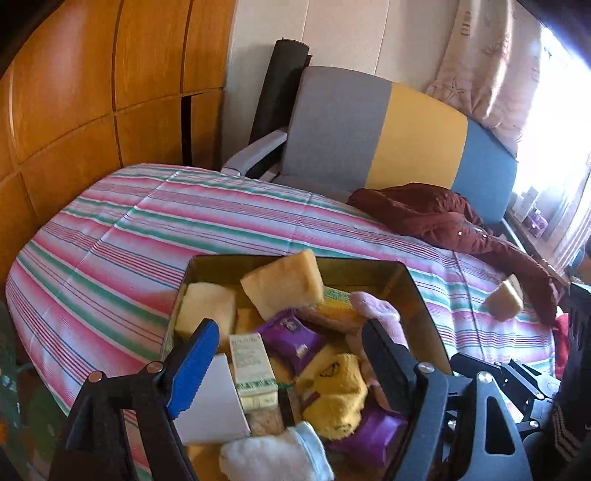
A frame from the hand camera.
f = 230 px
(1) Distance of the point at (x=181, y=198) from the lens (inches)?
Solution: 15.9 in
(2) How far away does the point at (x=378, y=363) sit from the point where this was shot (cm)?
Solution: 8.7 cm
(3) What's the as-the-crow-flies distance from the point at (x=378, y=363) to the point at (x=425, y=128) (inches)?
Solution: 38.2 in
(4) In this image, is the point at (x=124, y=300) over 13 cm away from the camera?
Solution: yep
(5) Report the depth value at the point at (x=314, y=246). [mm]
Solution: 352 mm
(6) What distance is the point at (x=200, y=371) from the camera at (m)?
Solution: 0.085 m
